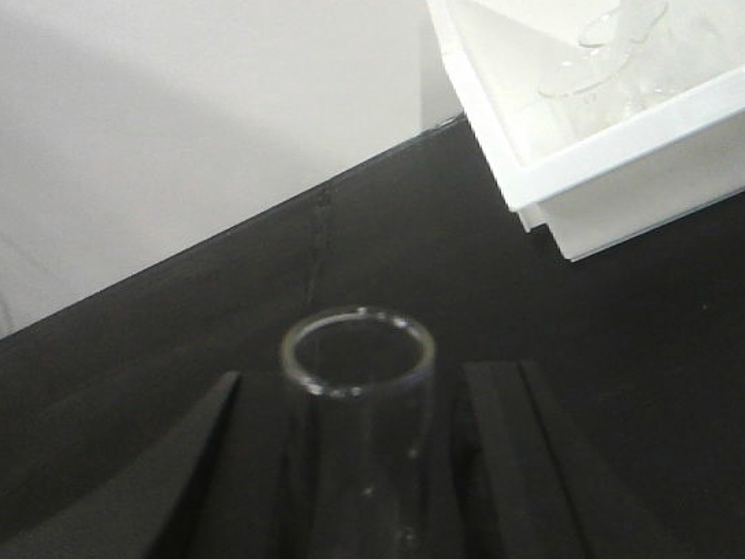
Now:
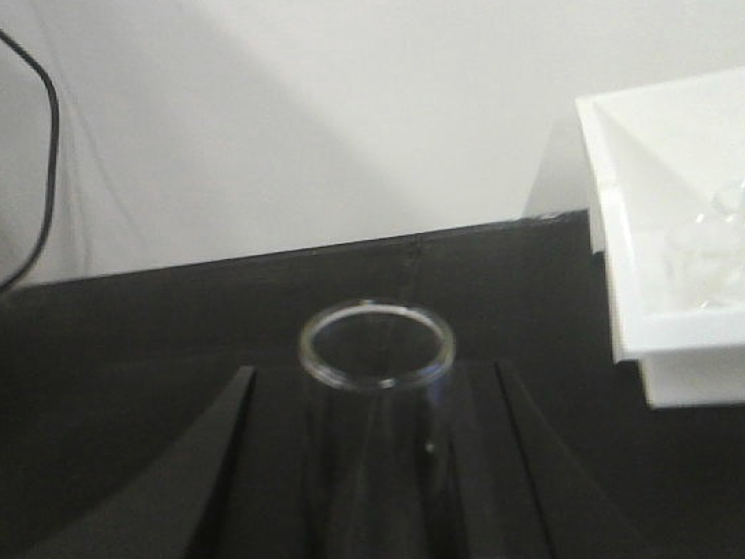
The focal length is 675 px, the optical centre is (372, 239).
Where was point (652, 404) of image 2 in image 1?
[569, 259]
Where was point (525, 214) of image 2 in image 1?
[423, 127]
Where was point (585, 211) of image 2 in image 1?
hidden
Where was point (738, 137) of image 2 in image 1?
out of view
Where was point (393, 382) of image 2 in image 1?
moved
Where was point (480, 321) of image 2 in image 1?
[395, 241]
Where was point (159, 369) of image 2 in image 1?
[93, 396]
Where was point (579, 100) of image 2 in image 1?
out of view
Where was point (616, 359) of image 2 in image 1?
[527, 229]
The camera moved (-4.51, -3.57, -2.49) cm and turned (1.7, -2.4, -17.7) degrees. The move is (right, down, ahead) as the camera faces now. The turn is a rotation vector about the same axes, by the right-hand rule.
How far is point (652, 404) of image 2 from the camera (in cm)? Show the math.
In image 1: (569, 259)
Lens distortion: small
With the camera's turn undone = (569, 259) rotated by (-1.7, 2.4, 17.7) degrees = (581, 343)
Shift in x = 581 − 652 = -71 px
Pixels from centre = 581 − 372 = 209 px
Depth = (focal length × move right − pixels from centre × move ahead) ÷ shift = (675 × (-4.51) − 209 × (-2.49)) ÷ (-71) = (-3044.25 − (-520.41)) ÷ (-71) = -2523.84 ÷ (-71) = 35.5 cm
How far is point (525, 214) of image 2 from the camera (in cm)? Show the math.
In image 1: (423, 127)
Lens distortion: small
With the camera's turn undone = (423, 127) rotated by (-1.7, 2.4, 17.7) degrees = (479, 172)
Shift in x = 479 − 525 = -46 px
Pixels from centre = 479 − 372 = 107 px
Depth = (focal length × move right − pixels from centre × move ahead) ÷ shift = (675 × (-4.51) − 107 × (-2.49)) ÷ (-46) = (-3044.25 − (-266.43)) ÷ (-46) = -2777.82 ÷ (-46) = 60.4 cm
